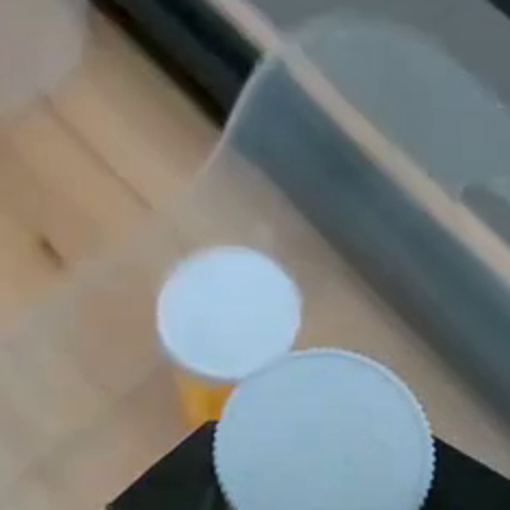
The true width of the white round cap at pixel [227, 294] is 0.025 m.
The white round cap at pixel [227, 294] sits 0.125 m from the camera.
